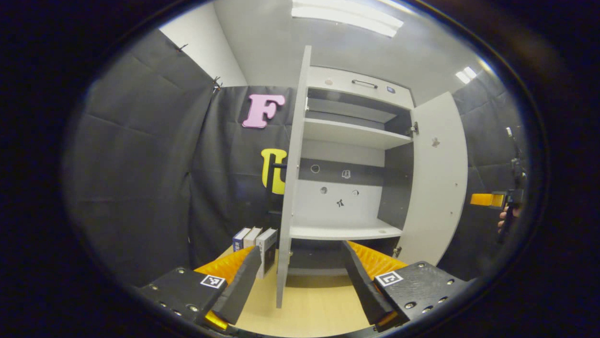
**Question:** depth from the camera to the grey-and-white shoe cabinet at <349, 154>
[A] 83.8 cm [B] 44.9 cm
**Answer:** B

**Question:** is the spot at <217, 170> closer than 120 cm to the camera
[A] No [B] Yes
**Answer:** B

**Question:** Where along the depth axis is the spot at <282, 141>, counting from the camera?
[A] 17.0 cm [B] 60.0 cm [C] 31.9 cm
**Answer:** B

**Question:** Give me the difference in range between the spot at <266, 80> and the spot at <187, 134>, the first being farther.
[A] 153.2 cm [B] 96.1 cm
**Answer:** A

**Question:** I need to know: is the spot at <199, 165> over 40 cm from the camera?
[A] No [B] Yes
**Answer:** B

